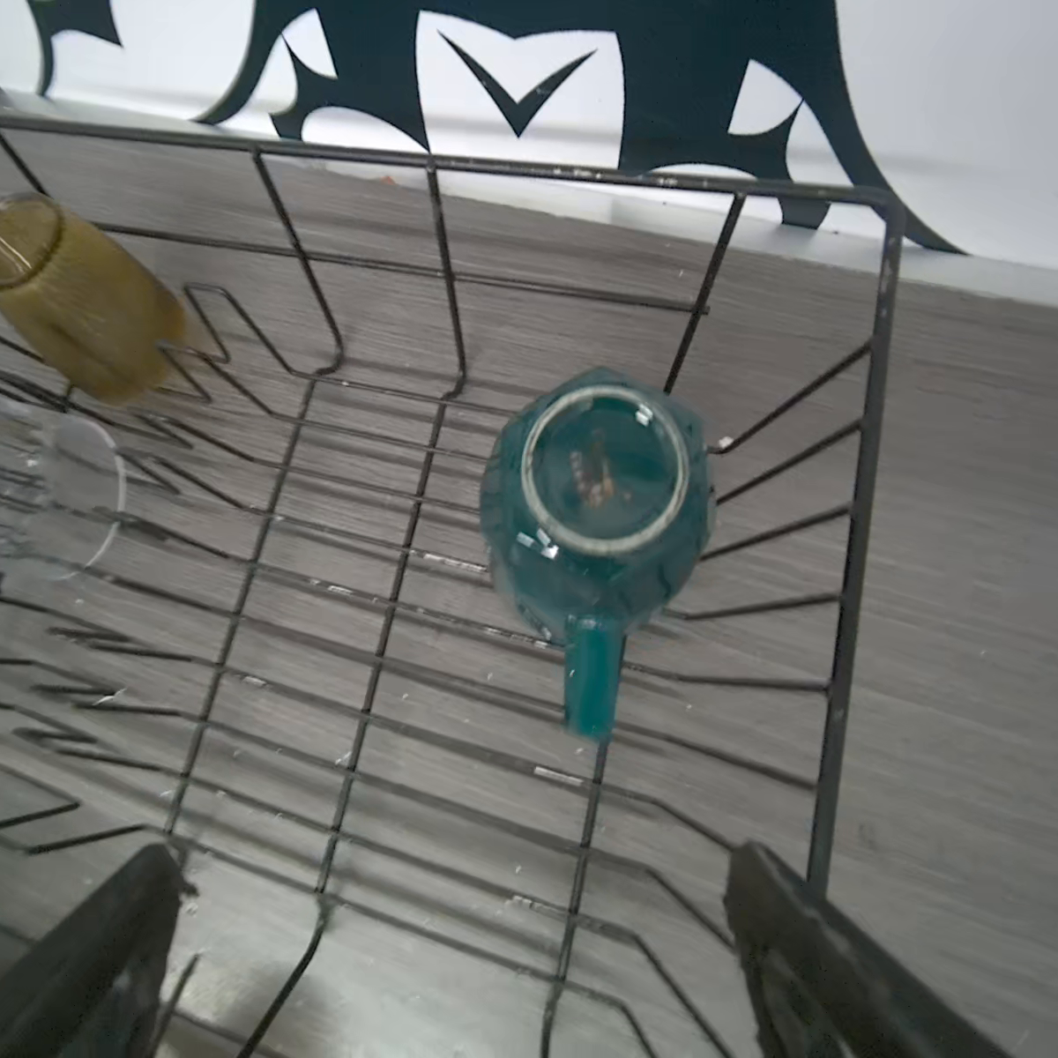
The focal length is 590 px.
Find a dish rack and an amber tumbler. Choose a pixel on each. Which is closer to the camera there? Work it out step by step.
Dish rack: at (185, 703), depth ~ 31.5 cm
Amber tumbler: at (85, 302), depth ~ 28.4 cm
Depths: 28.4 < 31.5
Closer to the camera: amber tumbler
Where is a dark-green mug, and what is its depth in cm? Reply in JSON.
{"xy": [596, 479], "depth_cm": 17.1}
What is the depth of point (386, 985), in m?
0.273
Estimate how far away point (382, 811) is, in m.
0.288
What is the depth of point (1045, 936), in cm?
24.2
